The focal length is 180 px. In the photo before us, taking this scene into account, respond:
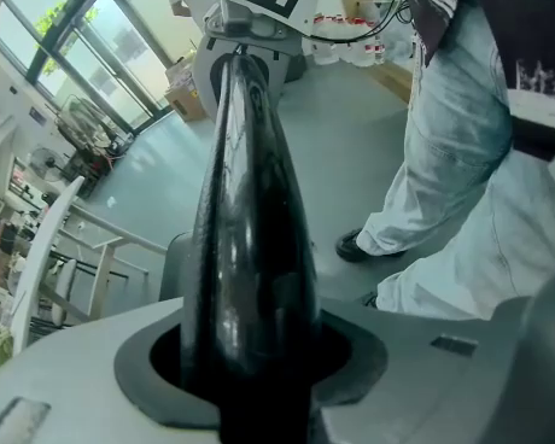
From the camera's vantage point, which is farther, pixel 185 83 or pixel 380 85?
pixel 185 83

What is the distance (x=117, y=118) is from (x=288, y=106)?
3.557 m

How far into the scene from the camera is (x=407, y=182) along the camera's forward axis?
44.9 centimetres

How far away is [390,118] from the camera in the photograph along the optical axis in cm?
113.8

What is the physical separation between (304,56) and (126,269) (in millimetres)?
3207

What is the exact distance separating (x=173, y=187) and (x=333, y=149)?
1.516 meters

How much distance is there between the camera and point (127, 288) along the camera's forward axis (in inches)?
45.95

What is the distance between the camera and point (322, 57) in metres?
1.664

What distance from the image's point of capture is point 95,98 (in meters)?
1.920

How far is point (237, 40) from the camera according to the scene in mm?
129

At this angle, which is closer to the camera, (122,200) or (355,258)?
(355,258)

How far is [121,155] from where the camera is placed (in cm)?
267.2

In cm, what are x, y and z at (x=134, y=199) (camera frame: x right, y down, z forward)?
(-171.1, -24.0, 177.3)

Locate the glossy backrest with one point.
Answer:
(251,247)

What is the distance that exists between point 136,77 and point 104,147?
5.114 ft

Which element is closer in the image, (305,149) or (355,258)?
(355,258)

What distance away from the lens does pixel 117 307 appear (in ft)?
3.640

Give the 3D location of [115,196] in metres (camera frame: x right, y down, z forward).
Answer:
(-2.364, -0.336, 2.021)
